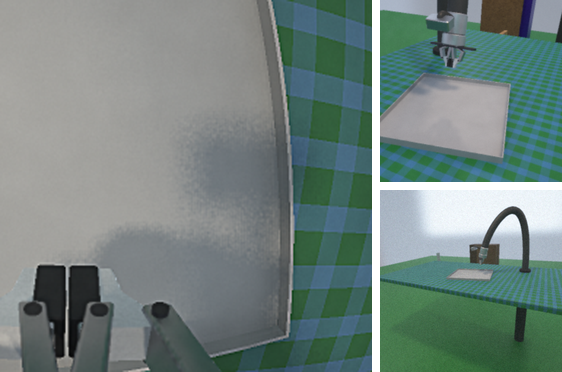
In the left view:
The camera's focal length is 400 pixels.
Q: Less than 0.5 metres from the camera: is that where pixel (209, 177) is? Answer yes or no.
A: Yes
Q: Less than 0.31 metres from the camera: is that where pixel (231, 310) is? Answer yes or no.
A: Yes
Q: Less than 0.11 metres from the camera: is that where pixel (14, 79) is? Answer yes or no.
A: No
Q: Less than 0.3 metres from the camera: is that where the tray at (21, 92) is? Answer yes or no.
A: Yes
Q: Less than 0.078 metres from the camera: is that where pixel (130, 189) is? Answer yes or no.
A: No
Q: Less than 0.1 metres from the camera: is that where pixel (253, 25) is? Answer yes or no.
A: No
